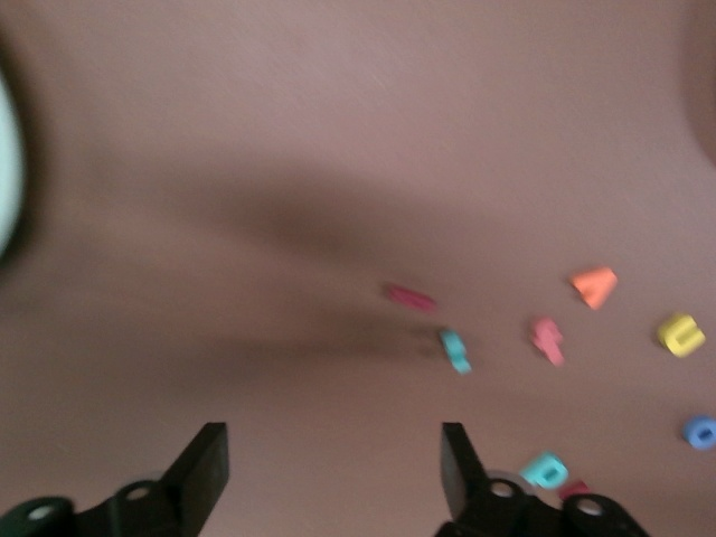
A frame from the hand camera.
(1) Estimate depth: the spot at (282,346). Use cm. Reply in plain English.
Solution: Its depth is about 26.8 centimetres.
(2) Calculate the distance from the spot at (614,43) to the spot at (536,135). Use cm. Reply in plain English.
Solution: approx 6.2 centimetres
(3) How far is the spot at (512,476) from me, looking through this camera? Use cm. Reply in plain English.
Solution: Roughly 32.4 centimetres.
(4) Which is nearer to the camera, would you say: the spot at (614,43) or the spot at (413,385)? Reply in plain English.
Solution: Going with the spot at (614,43).
